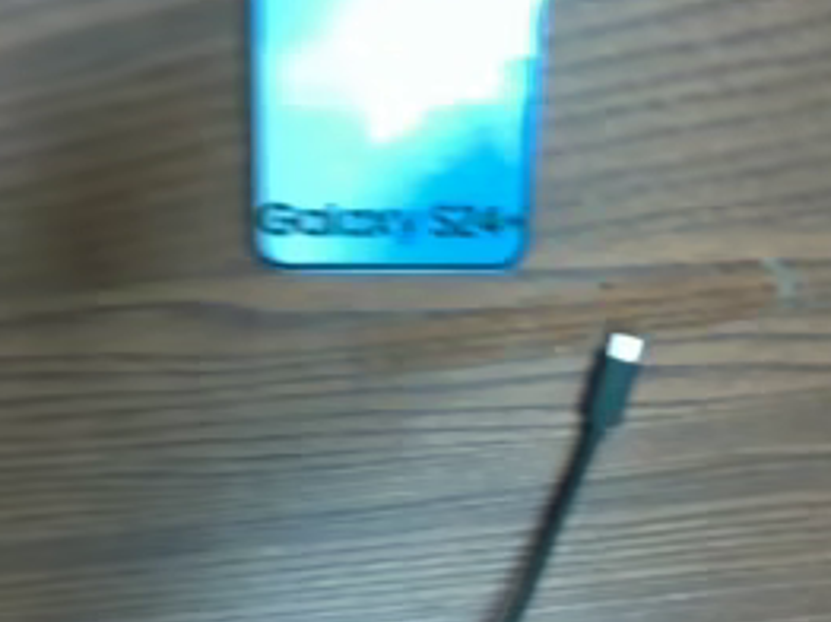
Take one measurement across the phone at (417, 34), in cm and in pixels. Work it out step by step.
Physical size: about 7.7 cm
Edges: (252, 34), (543, 34)
Size in the image = 543 - 252 = 291 px
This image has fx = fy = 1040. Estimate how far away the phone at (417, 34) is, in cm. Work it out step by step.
Depth = focal length * physical size / size in the image = 1040 * 7.7 / 291 = 27.5 cm
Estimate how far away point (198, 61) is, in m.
0.271
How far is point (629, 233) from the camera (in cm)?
29.6
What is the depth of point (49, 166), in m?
0.275
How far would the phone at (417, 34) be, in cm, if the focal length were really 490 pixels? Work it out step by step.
Depth = focal length * physical size / size in the image = 490 * 7.7 / 291 = 13.0 cm
